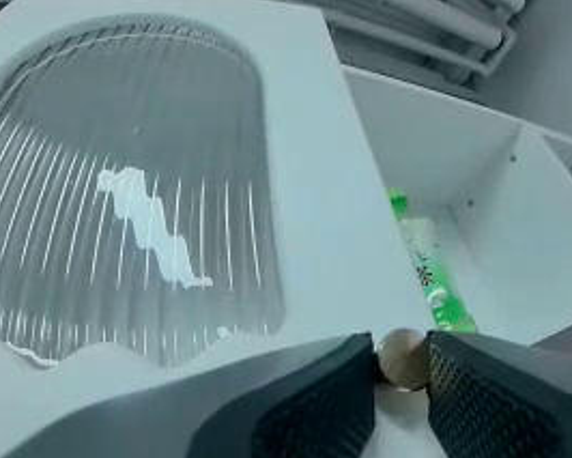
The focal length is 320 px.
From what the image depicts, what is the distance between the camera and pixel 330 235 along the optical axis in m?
0.14

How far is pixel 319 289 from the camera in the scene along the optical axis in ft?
0.44

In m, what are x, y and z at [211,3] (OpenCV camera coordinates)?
(-0.066, -0.165, 0.218)

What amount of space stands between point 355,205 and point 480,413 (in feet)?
0.33

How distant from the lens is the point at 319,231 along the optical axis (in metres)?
0.14

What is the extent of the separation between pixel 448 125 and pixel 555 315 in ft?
1.14

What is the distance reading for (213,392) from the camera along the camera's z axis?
0.08 m

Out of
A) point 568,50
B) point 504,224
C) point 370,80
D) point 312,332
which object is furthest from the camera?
point 568,50

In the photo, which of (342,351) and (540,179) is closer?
(342,351)

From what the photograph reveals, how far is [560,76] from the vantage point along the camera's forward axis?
79.6 centimetres

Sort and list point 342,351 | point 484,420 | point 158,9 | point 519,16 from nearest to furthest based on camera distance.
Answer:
point 484,420, point 342,351, point 158,9, point 519,16

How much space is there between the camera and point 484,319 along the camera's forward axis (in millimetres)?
488

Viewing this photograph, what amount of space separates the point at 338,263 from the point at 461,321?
0.657ft

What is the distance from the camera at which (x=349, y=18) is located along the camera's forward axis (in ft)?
2.81

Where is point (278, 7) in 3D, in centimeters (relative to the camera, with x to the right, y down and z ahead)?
(-1.6, -17.7, 23.3)

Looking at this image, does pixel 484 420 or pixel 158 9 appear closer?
pixel 484 420

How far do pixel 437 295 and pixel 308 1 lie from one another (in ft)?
3.00

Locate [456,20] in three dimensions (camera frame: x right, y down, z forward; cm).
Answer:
(51.8, -67.9, 80.9)

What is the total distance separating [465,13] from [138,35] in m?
1.08

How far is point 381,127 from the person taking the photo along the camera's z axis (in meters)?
0.41

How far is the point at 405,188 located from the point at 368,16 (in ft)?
2.29

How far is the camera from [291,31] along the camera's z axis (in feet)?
0.70

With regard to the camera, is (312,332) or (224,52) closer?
(312,332)
